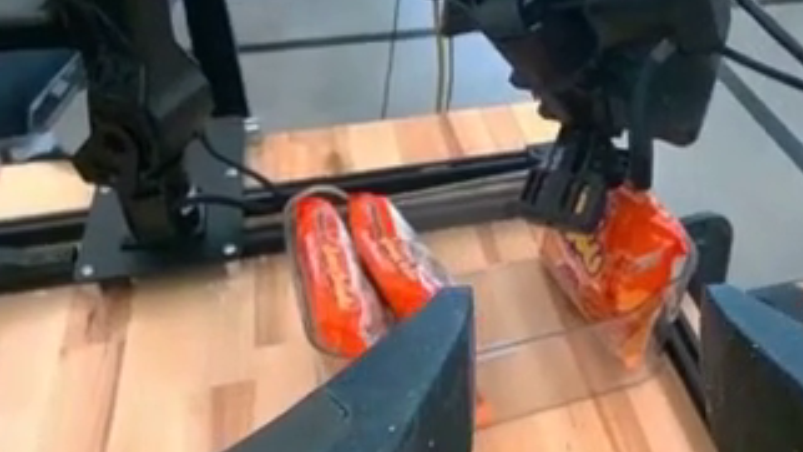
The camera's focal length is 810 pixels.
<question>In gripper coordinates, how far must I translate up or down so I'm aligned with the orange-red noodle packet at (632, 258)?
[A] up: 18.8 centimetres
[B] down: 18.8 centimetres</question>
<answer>[B]</answer>
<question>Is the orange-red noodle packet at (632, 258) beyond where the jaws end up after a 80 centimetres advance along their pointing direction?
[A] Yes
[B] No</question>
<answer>[B]</answer>
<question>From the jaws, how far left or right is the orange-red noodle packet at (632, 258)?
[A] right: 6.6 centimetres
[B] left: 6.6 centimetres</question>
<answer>[A]</answer>
